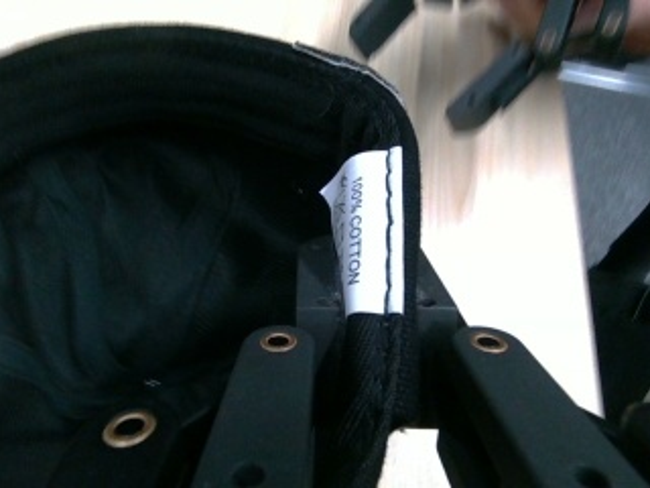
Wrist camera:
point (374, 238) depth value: 0.087 m
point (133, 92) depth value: 0.163 m
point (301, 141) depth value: 0.147 m
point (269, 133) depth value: 0.154 m
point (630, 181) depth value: 1.125 m
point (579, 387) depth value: 0.206 m
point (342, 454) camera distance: 0.071 m
